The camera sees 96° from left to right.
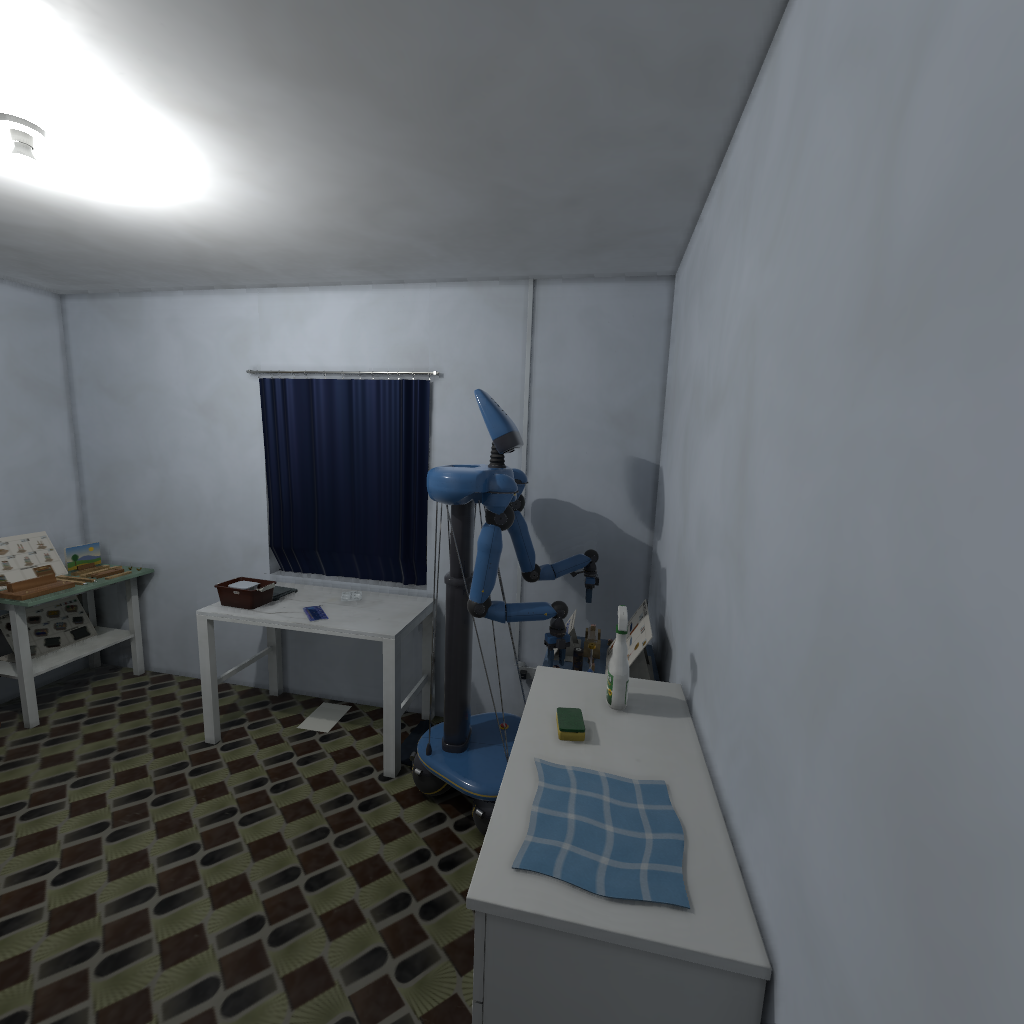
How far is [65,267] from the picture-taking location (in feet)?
7.949

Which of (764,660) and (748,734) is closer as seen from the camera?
(764,660)

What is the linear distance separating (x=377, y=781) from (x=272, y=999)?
896 millimetres

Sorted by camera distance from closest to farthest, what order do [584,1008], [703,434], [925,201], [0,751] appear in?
[925,201]
[584,1008]
[703,434]
[0,751]

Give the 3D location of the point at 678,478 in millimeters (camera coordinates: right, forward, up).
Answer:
(631, 1737, 127)

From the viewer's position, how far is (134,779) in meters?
2.208

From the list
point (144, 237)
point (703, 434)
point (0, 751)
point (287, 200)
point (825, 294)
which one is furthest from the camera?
point (0, 751)

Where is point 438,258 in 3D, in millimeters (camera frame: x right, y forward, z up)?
(-340, 2118, 1172)

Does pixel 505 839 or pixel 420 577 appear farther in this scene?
pixel 420 577

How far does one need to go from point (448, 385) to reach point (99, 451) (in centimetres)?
245.5

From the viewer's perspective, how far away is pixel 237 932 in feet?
5.081

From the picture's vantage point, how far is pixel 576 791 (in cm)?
95.6

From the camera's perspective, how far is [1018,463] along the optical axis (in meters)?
0.317

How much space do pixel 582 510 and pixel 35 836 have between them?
275.4cm

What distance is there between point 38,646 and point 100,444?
4.233 ft

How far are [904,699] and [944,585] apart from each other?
116mm

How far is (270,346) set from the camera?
8.800ft

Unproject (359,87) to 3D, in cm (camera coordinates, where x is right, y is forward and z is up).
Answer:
(-36.6, 110.1, 102.0)

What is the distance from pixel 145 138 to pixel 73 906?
2.532 metres

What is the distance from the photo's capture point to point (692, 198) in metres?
1.533

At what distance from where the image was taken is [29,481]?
2830mm

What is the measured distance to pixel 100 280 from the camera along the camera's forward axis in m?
2.615

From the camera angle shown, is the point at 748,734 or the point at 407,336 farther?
the point at 407,336
